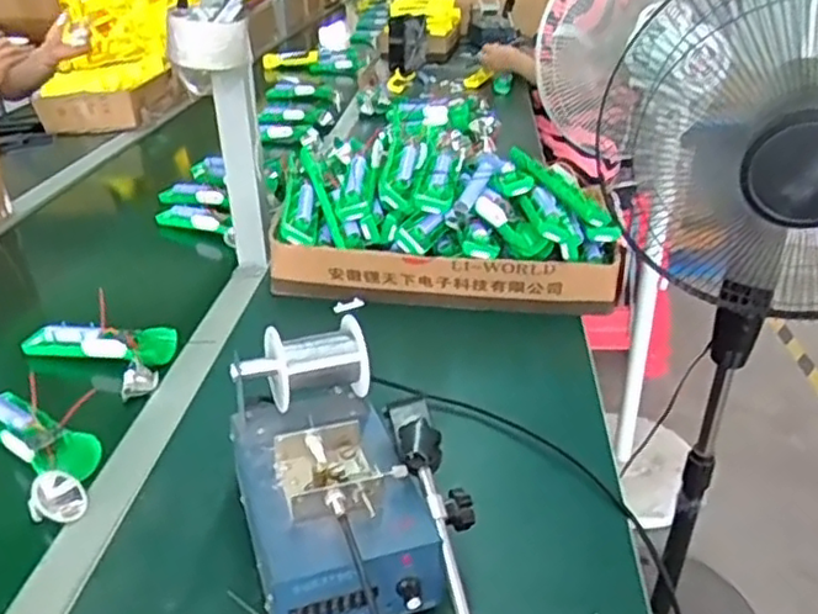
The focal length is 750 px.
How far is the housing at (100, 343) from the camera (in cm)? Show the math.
Edge pixels: (21, 344), (177, 349)
Physical size ≈ 16.4 cm
Size in the image = sqrt((177 - 21)^2 + (349 - 344)^2) = 156 px
Distance = focal length * physical size / size in the image = 750 * 16.4 / 156 = 78.8 cm
